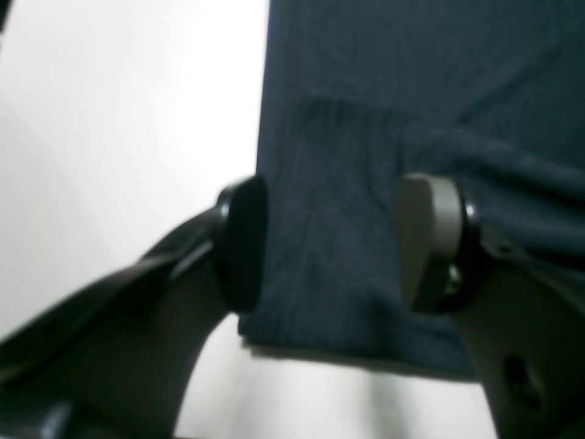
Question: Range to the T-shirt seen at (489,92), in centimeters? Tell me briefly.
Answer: In this image, the depth of the T-shirt seen at (489,92) is roughly 18.4 centimeters.

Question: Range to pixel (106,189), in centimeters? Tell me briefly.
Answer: In this image, the depth of pixel (106,189) is roughly 22.6 centimeters.

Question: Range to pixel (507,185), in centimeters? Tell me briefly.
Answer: In this image, the depth of pixel (507,185) is roughly 17.4 centimeters.

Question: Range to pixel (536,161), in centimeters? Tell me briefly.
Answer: In this image, the depth of pixel (536,161) is roughly 16.8 centimeters.

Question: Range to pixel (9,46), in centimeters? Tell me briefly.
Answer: In this image, the depth of pixel (9,46) is roughly 26.3 centimeters.

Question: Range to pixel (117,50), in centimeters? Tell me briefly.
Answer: In this image, the depth of pixel (117,50) is roughly 23.8 centimeters.

